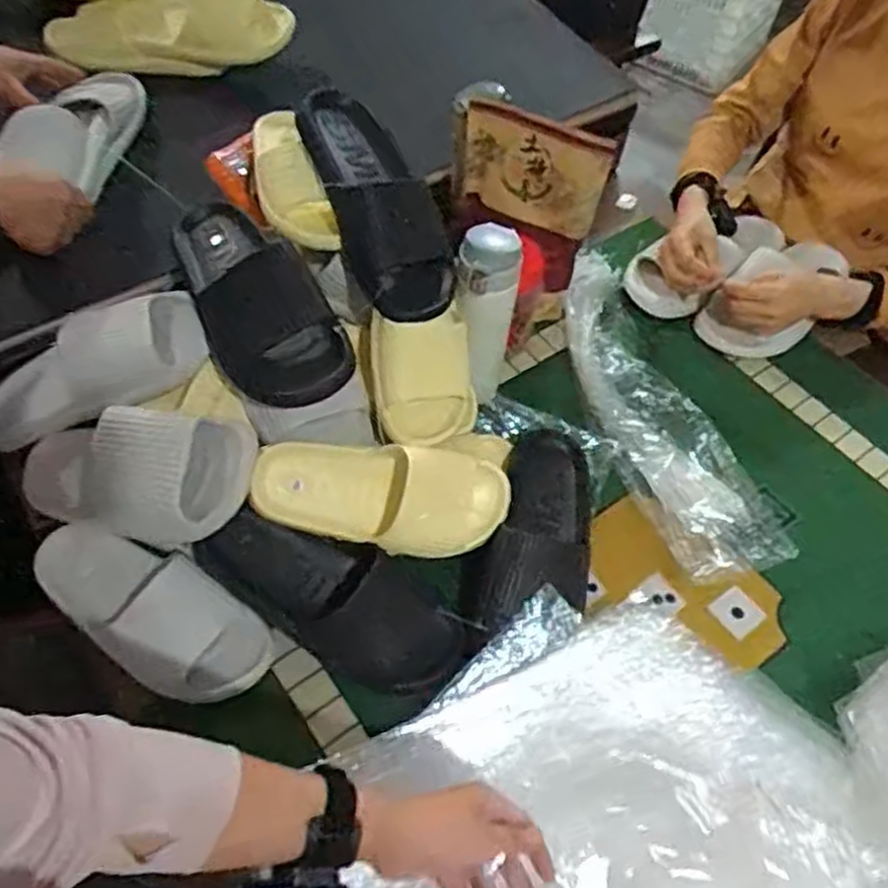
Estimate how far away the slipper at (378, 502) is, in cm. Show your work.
Opposite edges: (247, 495), (510, 505)
Actual size across the view ~ 25.1 cm
Size in pixels = sqrt((510 - 247)**2 + (505 - 495)**2) = 263 px
Focal length ~ 780 px
Depth = focal length * actual size / size in pixels = 780 * 25.1 / 263 = 74.4 cm
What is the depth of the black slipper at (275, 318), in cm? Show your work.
Opposite edges: (200, 209), (316, 403)
Actual size across the view ~ 21.6 cm
Size in pixels = sqrt((316 - 200)**2 + (403 - 209)**2) = 226 px
Depth = focal length * actual size / size in pixels = 780 * 21.6 / 226 = 74.5 cm
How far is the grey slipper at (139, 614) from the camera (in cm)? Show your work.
Opposite edges: (54, 531), (251, 688)
Actual size across the view ~ 23.6 cm
Size in pixels = sqrt((251 - 54)**2 + (688 - 531)**2) = 252 px
Depth = focal length * actual size / size in pixels = 780 * 23.6 / 252 = 73.0 cm
